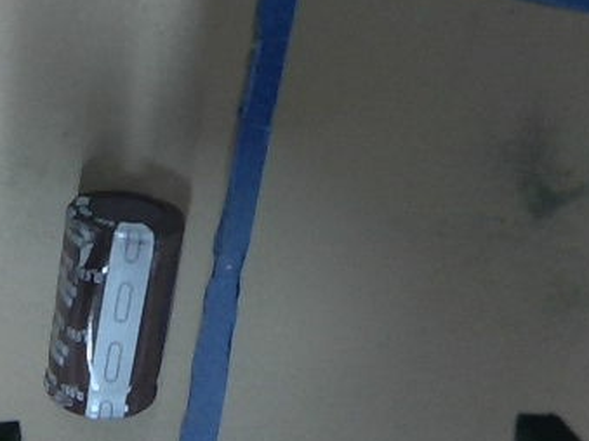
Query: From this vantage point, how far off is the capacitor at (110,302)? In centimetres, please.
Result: 18.9 cm
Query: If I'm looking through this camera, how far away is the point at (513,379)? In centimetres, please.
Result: 23.7 cm
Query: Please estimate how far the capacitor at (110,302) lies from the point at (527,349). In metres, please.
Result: 0.117 m
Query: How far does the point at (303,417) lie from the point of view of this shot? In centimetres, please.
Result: 23.8 cm
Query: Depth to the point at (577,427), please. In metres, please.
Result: 0.244 m
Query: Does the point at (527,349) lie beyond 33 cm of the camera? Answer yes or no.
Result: no
